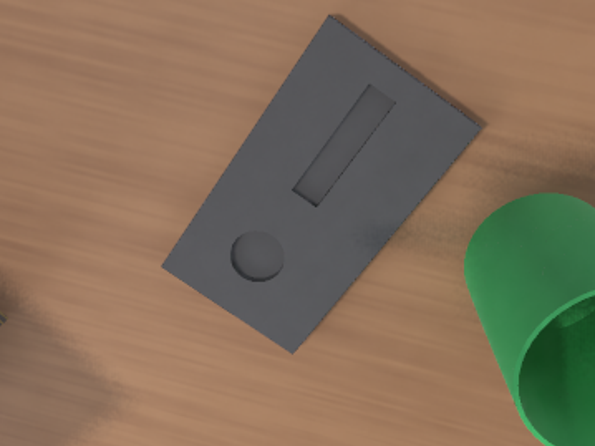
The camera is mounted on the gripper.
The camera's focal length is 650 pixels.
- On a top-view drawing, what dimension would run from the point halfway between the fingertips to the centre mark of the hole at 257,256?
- 32 mm
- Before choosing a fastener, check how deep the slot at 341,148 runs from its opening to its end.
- 4 mm
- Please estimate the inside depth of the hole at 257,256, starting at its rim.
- 5 mm
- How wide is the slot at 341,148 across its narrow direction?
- 13 mm
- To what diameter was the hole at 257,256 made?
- 24 mm
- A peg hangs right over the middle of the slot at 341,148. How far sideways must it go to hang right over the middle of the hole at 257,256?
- 59 mm
